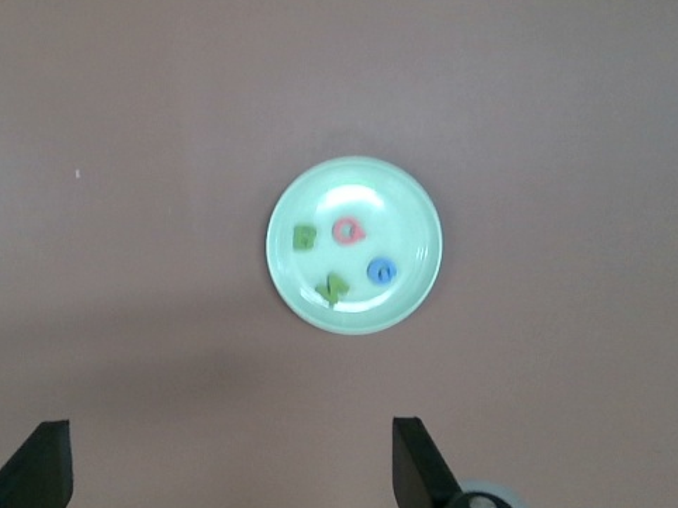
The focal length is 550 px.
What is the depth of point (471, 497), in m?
0.107
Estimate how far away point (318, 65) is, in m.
0.626
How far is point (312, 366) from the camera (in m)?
0.648
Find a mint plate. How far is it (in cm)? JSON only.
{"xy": [356, 186], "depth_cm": 63.0}
